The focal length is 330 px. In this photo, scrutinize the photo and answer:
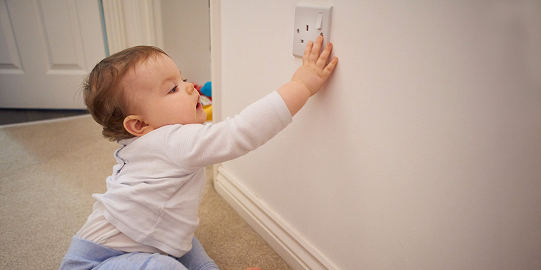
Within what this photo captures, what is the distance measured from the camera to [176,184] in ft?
2.14

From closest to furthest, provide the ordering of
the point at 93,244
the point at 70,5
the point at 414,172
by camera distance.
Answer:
the point at 414,172, the point at 93,244, the point at 70,5

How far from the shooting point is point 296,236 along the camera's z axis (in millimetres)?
824

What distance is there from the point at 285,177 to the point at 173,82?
356mm

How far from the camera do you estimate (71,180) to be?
117 centimetres

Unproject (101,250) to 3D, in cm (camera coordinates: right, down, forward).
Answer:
(-33, 23, 64)

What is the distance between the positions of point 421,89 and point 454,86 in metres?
0.05

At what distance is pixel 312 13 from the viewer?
23.9 inches

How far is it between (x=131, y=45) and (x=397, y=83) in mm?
1558

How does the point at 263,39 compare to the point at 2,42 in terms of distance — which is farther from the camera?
the point at 2,42

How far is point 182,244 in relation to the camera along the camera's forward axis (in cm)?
70

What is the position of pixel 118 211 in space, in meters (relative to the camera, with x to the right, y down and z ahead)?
(-0.30, 0.15, 0.65)

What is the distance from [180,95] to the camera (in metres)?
0.66

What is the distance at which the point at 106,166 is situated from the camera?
127 centimetres

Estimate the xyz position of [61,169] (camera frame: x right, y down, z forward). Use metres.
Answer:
(-0.79, 0.13, 1.23)

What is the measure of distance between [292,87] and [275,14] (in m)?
0.20

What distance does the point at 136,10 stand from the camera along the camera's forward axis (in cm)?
159

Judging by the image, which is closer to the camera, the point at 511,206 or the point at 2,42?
the point at 511,206

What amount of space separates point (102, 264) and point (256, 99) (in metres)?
0.49

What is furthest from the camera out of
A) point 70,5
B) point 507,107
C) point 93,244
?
point 70,5

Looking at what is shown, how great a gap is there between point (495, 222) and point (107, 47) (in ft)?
6.14

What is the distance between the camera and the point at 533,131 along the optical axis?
388 mm

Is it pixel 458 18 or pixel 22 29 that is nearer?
pixel 458 18
